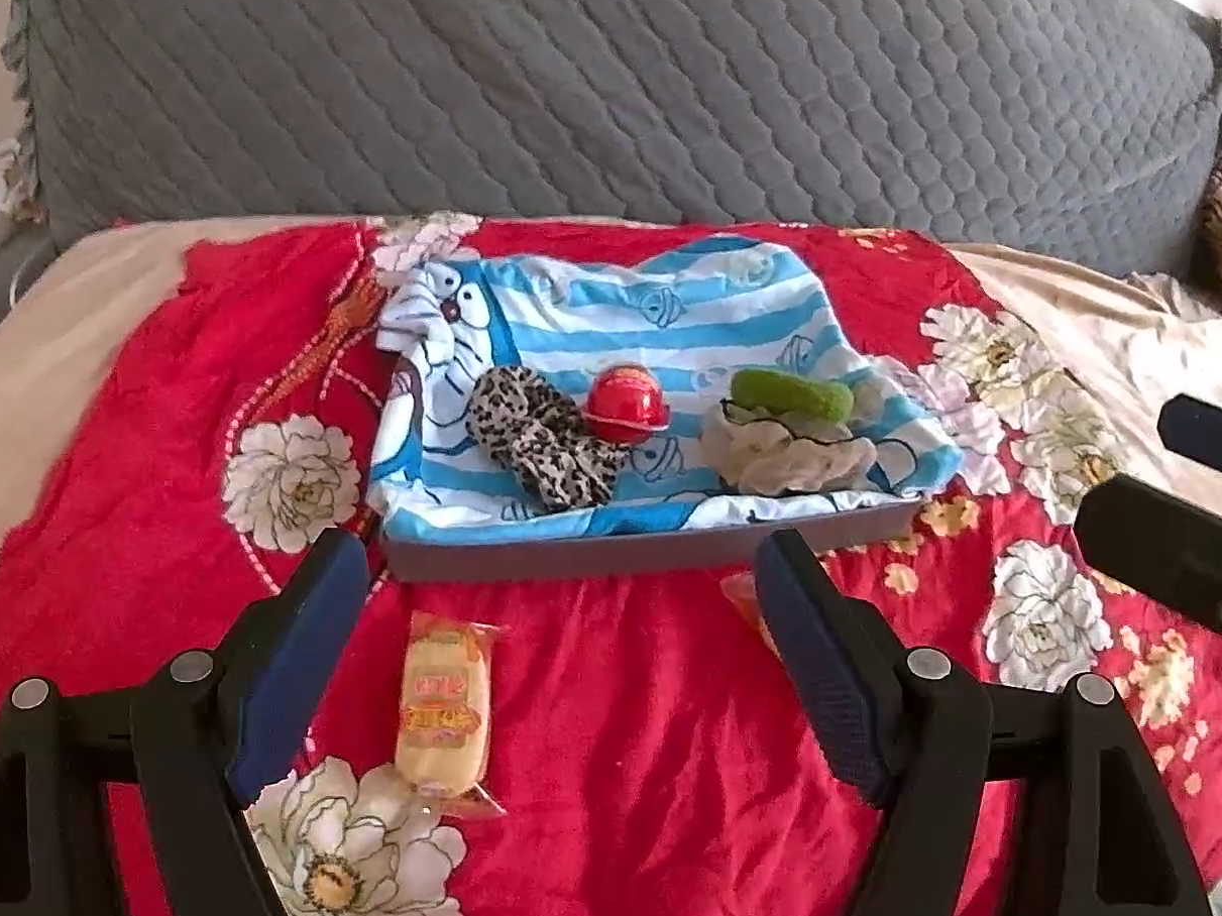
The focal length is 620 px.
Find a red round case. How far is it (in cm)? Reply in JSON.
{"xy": [628, 403], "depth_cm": 35.2}
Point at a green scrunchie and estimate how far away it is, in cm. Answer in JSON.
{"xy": [791, 392], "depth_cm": 33.3}
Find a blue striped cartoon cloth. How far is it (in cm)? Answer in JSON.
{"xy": [628, 307], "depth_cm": 46.1}
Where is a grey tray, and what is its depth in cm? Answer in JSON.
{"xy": [638, 556], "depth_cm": 30.5}
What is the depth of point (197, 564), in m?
0.278
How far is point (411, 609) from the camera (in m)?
0.294
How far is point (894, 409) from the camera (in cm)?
33.8
